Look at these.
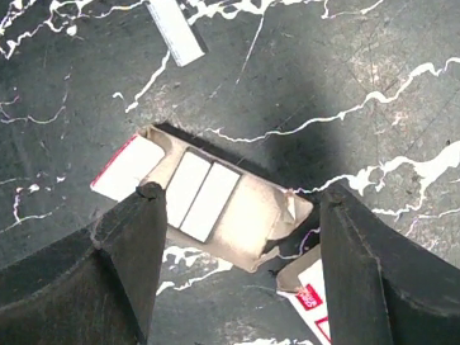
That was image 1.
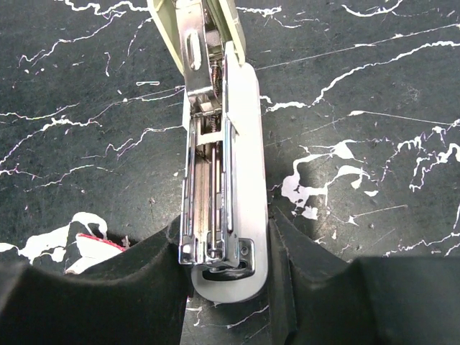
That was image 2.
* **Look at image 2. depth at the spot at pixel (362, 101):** 0.15 m.
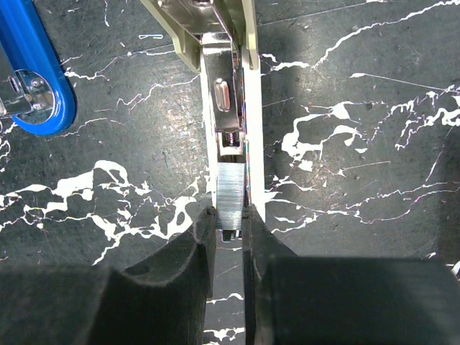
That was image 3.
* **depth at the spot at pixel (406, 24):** 0.14 m.
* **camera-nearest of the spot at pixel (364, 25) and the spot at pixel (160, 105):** The spot at pixel (364, 25).
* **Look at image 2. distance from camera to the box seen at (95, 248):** 0.16 m.
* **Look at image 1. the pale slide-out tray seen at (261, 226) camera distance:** 0.24 m.
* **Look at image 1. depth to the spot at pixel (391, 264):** 0.09 m.
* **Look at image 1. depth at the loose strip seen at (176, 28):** 0.24 m.
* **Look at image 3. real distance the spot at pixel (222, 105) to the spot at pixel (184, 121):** 0.05 m.
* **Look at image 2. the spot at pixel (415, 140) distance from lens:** 0.14 m.
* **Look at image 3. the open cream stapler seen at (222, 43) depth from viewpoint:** 0.11 m.
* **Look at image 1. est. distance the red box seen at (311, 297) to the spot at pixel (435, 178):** 0.07 m.
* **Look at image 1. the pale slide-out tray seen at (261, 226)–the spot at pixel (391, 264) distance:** 0.15 m.
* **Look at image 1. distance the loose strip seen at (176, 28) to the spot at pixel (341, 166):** 0.09 m.
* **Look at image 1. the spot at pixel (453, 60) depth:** 0.22 m.
